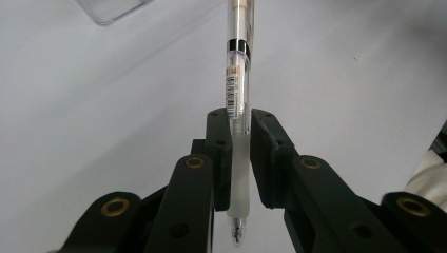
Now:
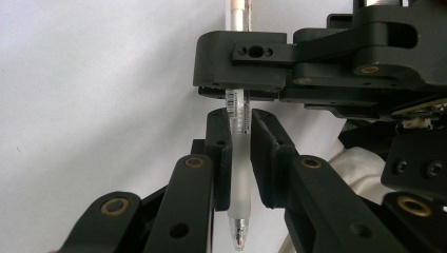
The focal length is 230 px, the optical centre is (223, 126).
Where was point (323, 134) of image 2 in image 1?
[414, 136]
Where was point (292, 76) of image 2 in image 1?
moved
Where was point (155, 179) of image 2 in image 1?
hidden
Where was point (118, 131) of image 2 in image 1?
hidden
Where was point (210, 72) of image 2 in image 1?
moved
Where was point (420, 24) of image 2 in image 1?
out of view
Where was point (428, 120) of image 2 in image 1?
out of view
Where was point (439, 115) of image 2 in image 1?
out of view
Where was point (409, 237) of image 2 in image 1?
on the gripper
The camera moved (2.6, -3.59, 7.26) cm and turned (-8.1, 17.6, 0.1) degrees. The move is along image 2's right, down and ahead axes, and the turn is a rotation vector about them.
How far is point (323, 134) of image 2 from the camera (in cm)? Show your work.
Match in image 1: (414, 136)
Lens distortion: small
Corrected for the turn = (414, 136) rotated by (8.1, -17.6, -0.1) degrees = (317, 104)
Parallax in y = 104 - 134 = -30 px
Pixels from centre = 104 - 126 = -22 px
Depth = (focal length * move down - pixels from centre * move ahead) / parallax = (230 * (-3.59) - (-22) * 7.26) / (-30) = (-825.7 - (-159.72)) / (-30) = -665.98 / (-30) = 22.2 cm
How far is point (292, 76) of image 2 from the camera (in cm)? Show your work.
Match in image 1: it moved, so can't triangulate
Depth by eye ≈ 9.5 cm
